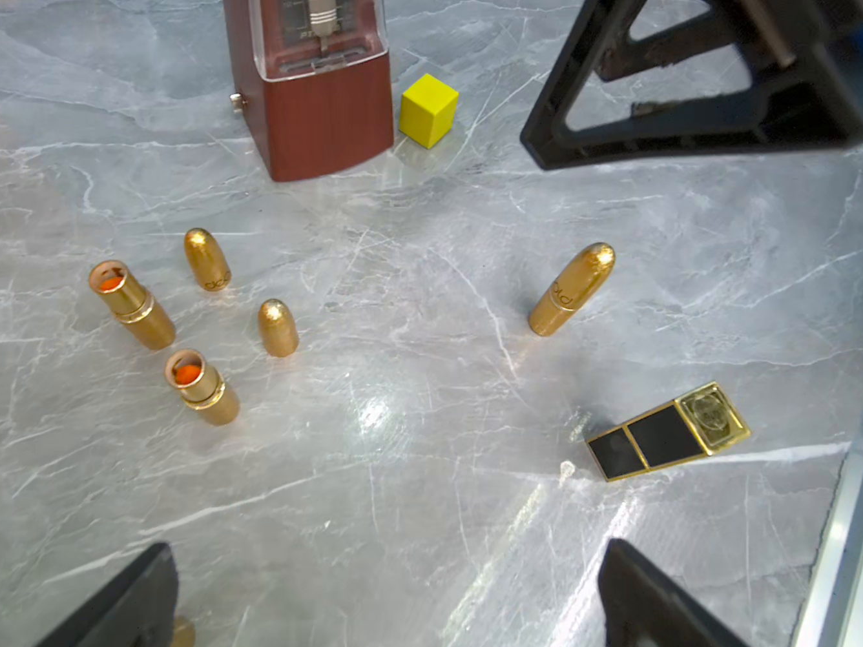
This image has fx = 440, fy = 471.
Prompt: Set the gripper width for the yellow block at [428, 101]: how wide is it (inches)? Format: JSON
Response: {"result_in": 1.6}

Prompt: What distance separates the gold tube at [205, 254] from the camera (inches)? Format: JSON
Response: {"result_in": 9.2}

Prompt: Depth reading at the gold bullet-shaped lipstick at [588, 270] (inches)? Format: JSON
Response: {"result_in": 8.2}

